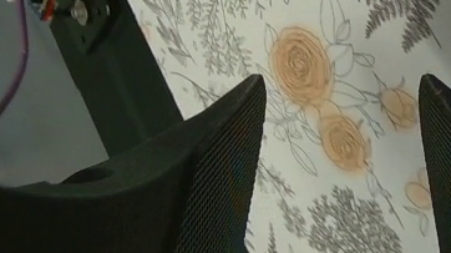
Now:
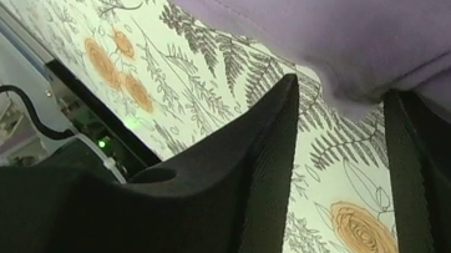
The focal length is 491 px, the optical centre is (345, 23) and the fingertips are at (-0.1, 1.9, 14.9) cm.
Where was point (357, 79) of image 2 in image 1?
out of view
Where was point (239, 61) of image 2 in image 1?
out of view
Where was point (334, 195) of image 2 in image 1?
[294, 19]
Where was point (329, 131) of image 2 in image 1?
out of view
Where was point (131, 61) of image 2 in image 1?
out of view
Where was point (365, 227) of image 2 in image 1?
[306, 55]
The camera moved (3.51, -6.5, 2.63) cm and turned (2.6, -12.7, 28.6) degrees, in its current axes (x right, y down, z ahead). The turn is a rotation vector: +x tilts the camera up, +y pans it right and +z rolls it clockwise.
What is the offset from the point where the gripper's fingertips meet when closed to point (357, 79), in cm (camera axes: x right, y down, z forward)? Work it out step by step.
Match in image 1: out of view, so can't triangulate
Depth ≈ 13.5 cm
Right of the camera = (x - centre x) × depth / focal length = (357 - 345) × 13.5 / 491 = 0.3 cm
Down from the camera = (y - centre y) × depth / focal length = (79 - 23) × 13.5 / 491 = 1.5 cm
From the fingertips = (right, down, depth) - fingertips = (0.3, 1.5, 13.5) - (-0.1, 1.9, 14.9) = (0.4, -0.4, -1.4) cm
Between the fingers? maybe
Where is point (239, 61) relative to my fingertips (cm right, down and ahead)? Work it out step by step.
Match in image 1: out of view, so can't triangulate
Depth ≈ 20.5 cm
Right of the camera = (x - centre x) × depth / focal length = (239 - 345) × 20.5 / 491 = -4.4 cm
Down from the camera = (y - centre y) × depth / focal length = (61 - 23) × 20.5 / 491 = 1.6 cm
From the fingertips = (right, down, depth) - fingertips = (-4.4, 1.6, 20.5) - (-0.1, 1.9, 14.9) = (-4.3, -0.3, 5.6) cm
Between the fingers? no
